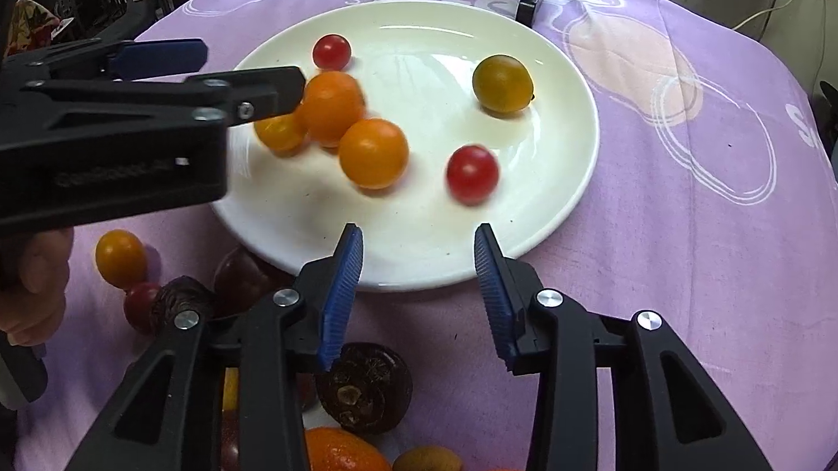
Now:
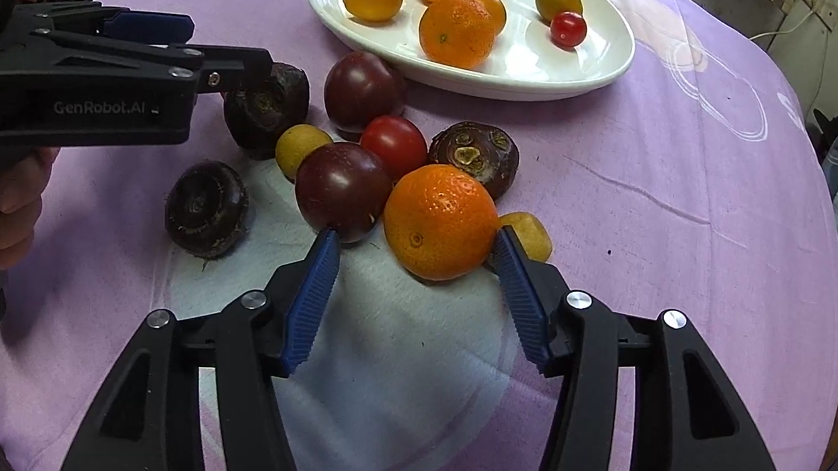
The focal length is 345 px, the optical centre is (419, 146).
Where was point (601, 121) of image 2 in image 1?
[552, 256]
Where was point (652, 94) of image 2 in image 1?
[630, 183]
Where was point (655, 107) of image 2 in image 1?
[631, 205]
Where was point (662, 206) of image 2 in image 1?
hidden
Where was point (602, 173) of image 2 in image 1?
hidden
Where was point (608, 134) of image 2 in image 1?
[560, 274]
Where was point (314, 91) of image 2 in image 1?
hidden
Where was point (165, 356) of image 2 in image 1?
on the gripper
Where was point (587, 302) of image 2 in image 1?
on the gripper
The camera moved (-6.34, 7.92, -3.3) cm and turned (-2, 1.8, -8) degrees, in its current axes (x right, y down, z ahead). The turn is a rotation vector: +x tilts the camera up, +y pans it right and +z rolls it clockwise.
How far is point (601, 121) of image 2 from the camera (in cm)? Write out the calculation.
Match in image 1: (552, 256)
Lens distortion: too large to triangulate
Depth by eye ≈ 20.6 cm
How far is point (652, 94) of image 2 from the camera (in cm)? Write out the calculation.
Match in image 1: (630, 183)
Lens distortion: too large to triangulate
Depth by eye ≈ 23.4 cm
